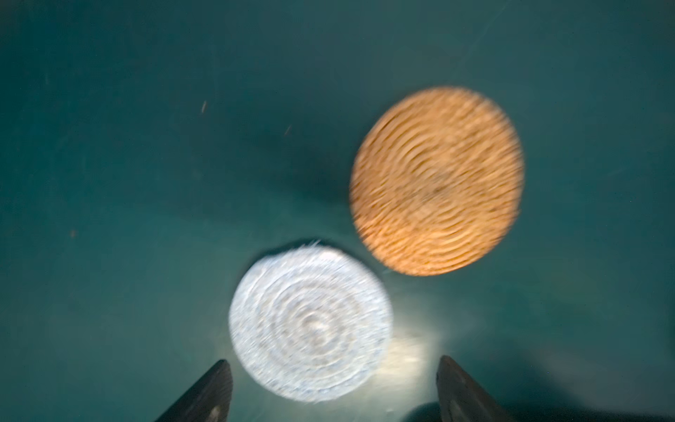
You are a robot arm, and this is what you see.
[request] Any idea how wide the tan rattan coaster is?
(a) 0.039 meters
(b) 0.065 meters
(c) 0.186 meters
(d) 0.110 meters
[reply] d
